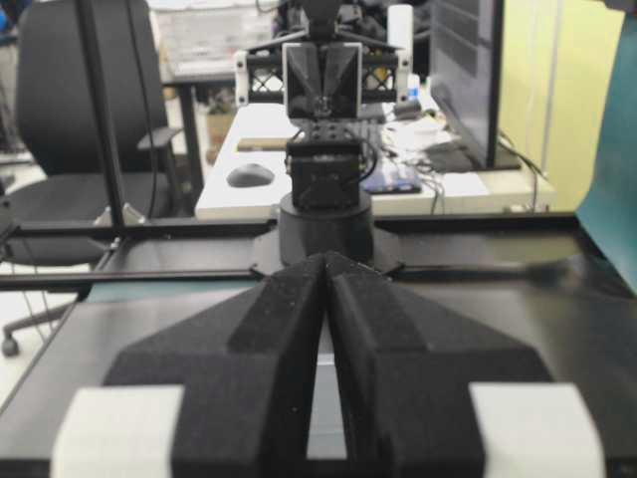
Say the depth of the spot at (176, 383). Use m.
Close to 0.080 m.
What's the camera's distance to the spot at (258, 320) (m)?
Depth: 0.101 m.
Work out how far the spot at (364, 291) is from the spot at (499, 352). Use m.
Best guess: 0.037 m.
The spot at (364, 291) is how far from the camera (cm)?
Estimated at 11.7 cm.
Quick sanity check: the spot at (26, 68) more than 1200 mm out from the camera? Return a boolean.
True
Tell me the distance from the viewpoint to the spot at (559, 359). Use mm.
631 mm.
